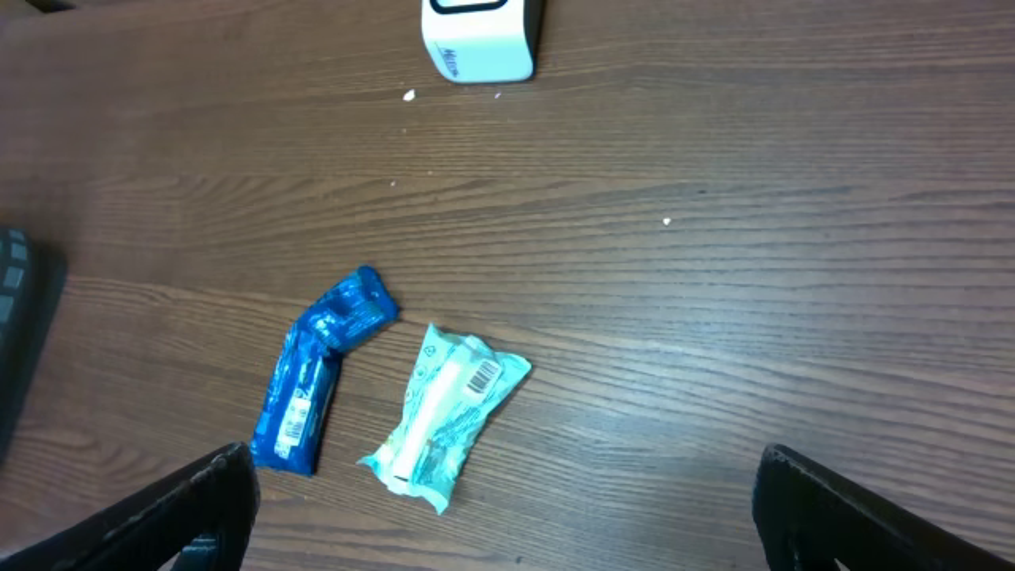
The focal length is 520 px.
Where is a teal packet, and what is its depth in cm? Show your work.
Location: (467, 375)
Opposite edges: (404, 494), (482, 342)
Size in pixels = sqrt((482 - 404)^2 + (494 - 342)^2) = 171 px
Real size: about 12.0 cm
Depth = focal length * real size / size in pixels = 520 * 12.0 / 171 = 36.5 cm
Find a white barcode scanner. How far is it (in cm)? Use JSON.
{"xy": [481, 32], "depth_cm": 40.5}
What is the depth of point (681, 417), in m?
0.343
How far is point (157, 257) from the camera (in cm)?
54.8
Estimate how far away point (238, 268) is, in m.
0.506
